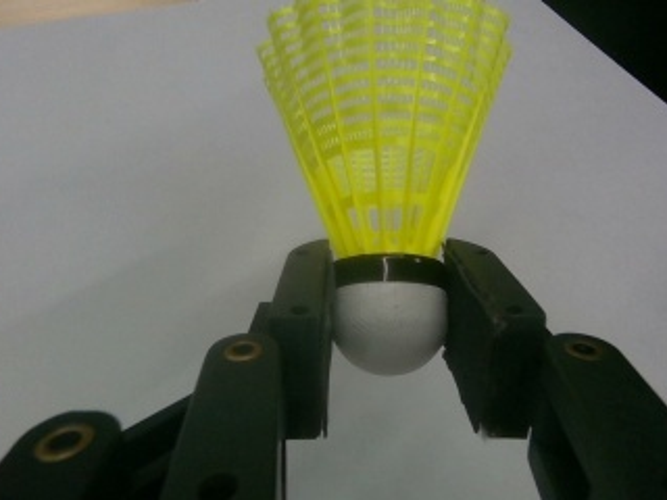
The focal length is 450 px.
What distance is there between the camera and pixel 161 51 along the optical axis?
0.789 ft

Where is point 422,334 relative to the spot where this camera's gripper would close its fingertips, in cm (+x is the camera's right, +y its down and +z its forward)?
(0.5, 0.9, -2.6)

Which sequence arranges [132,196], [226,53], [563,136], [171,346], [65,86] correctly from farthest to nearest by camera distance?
[563,136] → [226,53] → [65,86] → [132,196] → [171,346]

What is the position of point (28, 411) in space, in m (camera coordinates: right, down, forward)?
(-0.097, 0.051, 0.144)

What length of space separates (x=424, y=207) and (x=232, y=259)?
120mm

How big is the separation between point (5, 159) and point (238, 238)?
100mm

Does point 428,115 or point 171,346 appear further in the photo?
point 171,346

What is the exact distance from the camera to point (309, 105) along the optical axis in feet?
0.283

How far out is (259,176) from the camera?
0.703ft

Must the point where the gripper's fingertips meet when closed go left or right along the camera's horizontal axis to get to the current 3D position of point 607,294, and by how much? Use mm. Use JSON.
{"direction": "right", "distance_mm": 130}

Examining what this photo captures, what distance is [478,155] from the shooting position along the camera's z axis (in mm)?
262

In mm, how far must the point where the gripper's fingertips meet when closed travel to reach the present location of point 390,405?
80

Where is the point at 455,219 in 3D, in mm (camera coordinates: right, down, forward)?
(63, -16, 231)

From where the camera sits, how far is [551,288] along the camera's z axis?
0.731 feet

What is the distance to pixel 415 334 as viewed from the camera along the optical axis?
8.8 cm

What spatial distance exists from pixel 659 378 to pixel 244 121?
0.782ft

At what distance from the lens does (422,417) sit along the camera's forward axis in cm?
17.4

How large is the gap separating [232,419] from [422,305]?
0.142 feet

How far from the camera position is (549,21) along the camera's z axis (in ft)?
1.214

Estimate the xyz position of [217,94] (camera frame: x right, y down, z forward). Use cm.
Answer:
(-6.0, -8.0, 23.5)

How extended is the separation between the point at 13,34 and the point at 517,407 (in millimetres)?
271

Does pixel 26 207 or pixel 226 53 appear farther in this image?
pixel 226 53

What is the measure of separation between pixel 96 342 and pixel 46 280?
0.031m

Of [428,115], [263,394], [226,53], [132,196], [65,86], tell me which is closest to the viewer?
[263,394]

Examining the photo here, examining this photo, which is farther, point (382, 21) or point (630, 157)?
point (630, 157)

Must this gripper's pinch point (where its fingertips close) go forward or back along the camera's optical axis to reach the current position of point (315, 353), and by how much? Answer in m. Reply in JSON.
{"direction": "back", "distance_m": 0.037}

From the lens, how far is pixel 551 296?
0.220 m
